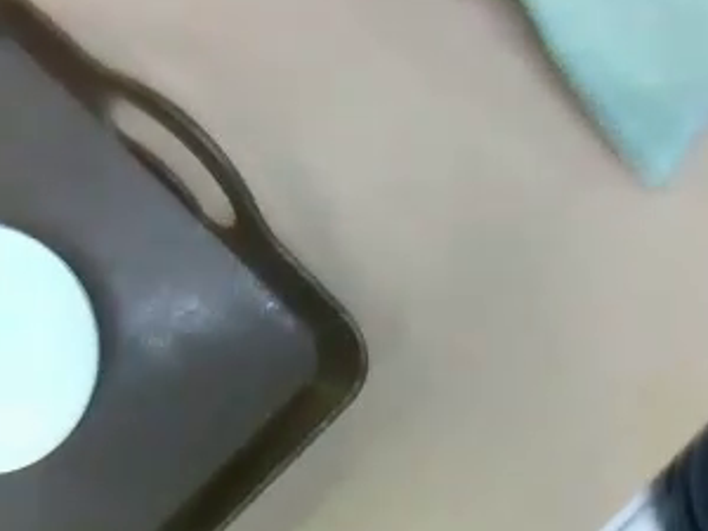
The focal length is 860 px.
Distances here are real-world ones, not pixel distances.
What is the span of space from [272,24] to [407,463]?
0.238 metres

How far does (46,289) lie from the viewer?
1.190 feet

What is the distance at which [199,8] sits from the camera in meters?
0.419

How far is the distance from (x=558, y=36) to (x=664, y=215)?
0.382 feet

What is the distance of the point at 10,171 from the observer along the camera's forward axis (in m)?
0.410

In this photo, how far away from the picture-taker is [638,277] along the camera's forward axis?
1.473ft

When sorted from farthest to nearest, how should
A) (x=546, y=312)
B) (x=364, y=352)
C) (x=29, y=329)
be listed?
(x=546, y=312) → (x=364, y=352) → (x=29, y=329)

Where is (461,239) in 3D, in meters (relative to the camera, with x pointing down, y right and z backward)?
(-0.014, 0.055, -0.438)

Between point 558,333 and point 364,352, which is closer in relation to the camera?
point 364,352

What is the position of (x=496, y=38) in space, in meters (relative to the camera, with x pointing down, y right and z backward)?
(-0.119, 0.073, -0.434)

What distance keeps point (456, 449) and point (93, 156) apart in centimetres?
24.1

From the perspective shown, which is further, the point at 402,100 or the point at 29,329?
the point at 402,100

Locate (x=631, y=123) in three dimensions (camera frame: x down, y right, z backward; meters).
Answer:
(-0.076, 0.142, -0.426)

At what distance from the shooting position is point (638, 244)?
448 mm

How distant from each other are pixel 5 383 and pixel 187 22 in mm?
198

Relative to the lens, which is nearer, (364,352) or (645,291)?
(364,352)

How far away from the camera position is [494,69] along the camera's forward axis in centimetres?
43.5

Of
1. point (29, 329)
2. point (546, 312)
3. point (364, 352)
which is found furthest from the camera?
point (546, 312)

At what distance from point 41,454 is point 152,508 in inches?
3.32

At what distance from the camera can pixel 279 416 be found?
0.428 m

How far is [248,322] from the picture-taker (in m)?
0.426

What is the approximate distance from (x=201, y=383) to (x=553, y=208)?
20.3 centimetres

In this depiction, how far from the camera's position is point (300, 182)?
42.9 cm
